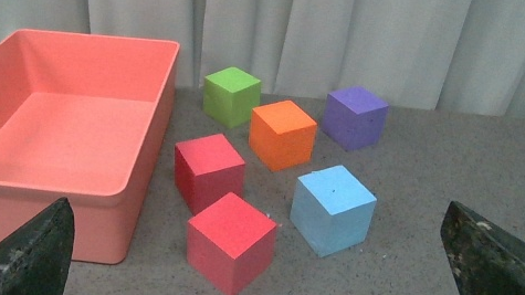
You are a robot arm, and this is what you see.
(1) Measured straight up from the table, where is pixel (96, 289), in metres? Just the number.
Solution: 0.000
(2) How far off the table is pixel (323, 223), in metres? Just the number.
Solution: 0.044
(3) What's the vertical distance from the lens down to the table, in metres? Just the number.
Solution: 0.346
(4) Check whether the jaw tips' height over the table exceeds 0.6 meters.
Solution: No.
